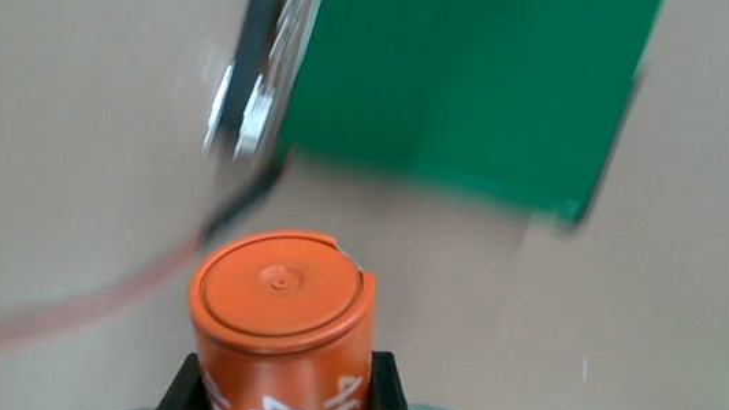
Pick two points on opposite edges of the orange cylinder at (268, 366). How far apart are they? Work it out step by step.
True size ≈ 4.1 cm
Edge pixels: (201, 366), (369, 366)
Size in pixels = 369 − 201 = 168 px
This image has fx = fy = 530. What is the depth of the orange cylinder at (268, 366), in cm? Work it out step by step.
Distance from the camera = focal length × true size / size in pixels = 530 × 4.1 / 168 = 12.9 cm
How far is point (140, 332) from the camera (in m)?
0.293
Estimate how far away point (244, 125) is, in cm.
21.4
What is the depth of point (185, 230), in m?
0.286
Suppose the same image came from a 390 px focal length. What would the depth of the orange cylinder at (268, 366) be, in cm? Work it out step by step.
Distance from the camera = focal length × true size / size in pixels = 390 × 4.1 / 168 = 9.5 cm
